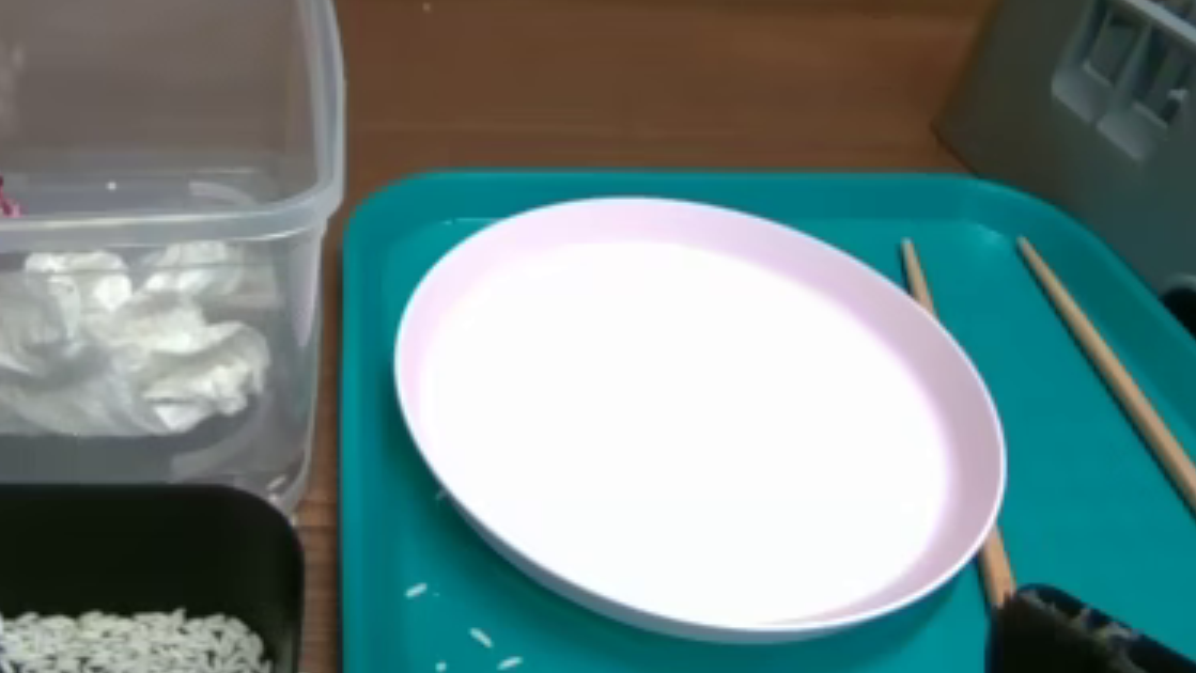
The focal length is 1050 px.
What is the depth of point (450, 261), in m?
0.355
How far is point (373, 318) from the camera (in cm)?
35.9
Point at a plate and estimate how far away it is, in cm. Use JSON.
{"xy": [700, 415], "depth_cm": 33.3}
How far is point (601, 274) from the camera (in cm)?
38.2
